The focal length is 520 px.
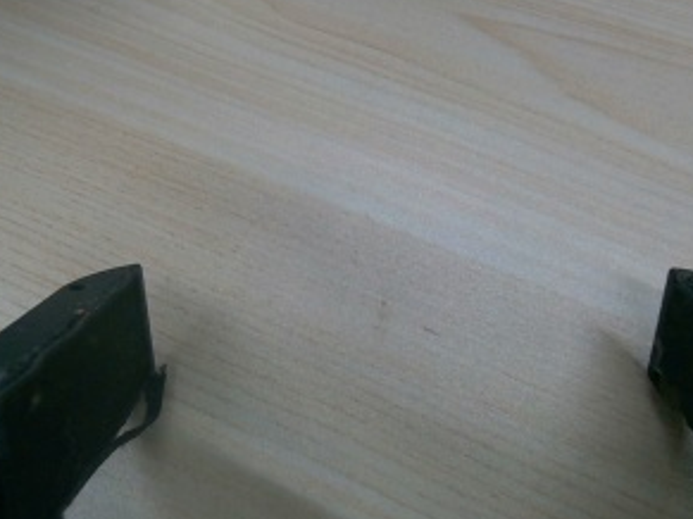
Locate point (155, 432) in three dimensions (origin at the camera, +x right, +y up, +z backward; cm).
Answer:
(-3.5, -3.1, -9.5)

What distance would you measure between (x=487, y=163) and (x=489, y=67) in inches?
1.21

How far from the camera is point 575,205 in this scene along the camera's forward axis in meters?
0.114

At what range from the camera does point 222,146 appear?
0.122m

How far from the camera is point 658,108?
126mm

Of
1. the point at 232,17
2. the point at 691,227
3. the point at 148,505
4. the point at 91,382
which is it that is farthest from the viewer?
the point at 232,17

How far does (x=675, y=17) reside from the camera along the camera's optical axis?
0.140 meters

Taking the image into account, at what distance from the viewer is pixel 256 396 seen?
0.097 metres

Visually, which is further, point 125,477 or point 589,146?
point 589,146

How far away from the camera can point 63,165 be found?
0.396 feet

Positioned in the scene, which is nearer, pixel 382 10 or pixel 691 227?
pixel 691 227

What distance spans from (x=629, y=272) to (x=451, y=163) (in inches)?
1.77

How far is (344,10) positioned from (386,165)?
2.12 inches

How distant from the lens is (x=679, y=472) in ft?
0.297

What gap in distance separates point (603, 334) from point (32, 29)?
162 millimetres

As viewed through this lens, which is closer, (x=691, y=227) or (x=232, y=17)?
(x=691, y=227)

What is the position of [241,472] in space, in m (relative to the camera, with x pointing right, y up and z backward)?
(-0.018, -0.037, -0.092)

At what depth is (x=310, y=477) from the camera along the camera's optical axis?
0.091 meters

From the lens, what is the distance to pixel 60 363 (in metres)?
0.063

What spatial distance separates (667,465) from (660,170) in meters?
0.065

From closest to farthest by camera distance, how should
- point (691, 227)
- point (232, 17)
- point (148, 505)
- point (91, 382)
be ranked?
point (91, 382)
point (148, 505)
point (691, 227)
point (232, 17)

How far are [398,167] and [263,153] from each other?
0.032 metres

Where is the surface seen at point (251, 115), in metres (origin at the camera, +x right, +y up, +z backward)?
(-0.023, 0.035, -0.126)
